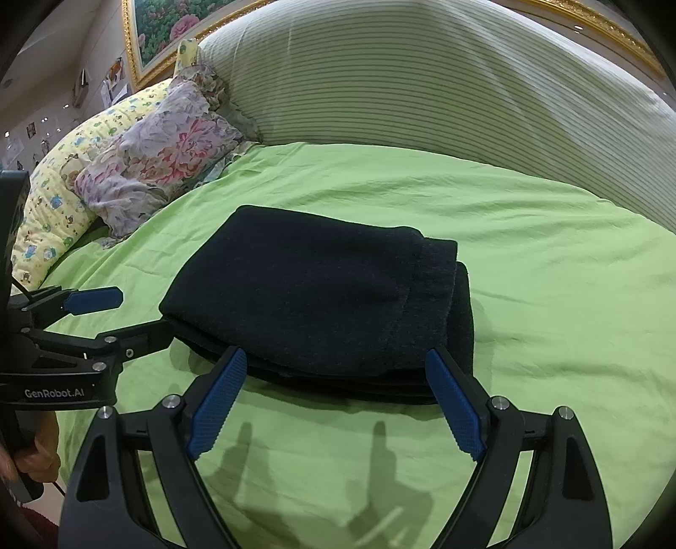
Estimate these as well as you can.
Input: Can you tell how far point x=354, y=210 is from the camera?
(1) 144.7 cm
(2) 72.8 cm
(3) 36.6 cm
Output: 3
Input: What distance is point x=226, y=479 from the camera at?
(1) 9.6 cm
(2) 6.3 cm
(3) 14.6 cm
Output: 3
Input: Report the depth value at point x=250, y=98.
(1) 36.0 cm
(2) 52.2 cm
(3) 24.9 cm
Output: 2
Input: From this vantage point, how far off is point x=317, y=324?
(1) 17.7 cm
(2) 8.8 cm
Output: 1
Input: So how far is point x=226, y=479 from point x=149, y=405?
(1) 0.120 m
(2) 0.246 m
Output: 1
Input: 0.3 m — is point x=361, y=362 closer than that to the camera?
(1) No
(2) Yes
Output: 2
